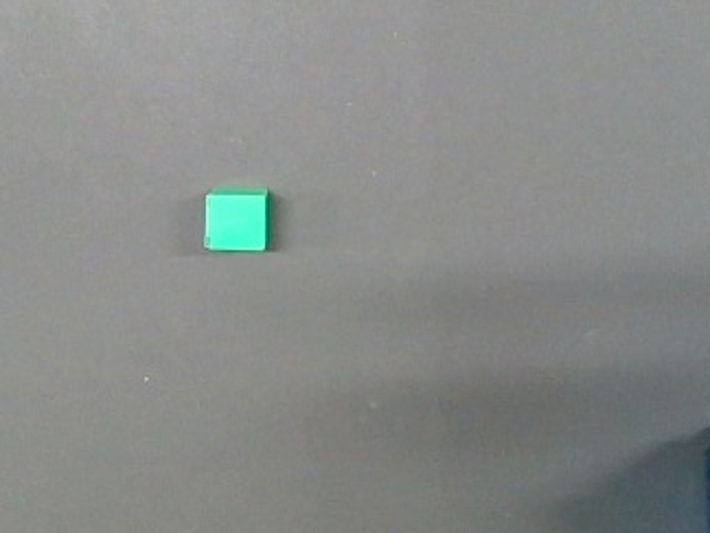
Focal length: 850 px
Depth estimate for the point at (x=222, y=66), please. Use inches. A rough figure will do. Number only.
21
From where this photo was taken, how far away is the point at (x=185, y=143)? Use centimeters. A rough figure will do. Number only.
55
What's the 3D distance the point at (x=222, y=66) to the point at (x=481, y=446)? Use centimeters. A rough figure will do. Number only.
32
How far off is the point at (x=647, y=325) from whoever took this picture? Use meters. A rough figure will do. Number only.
0.59
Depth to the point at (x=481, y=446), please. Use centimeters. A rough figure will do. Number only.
61
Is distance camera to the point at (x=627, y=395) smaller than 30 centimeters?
no
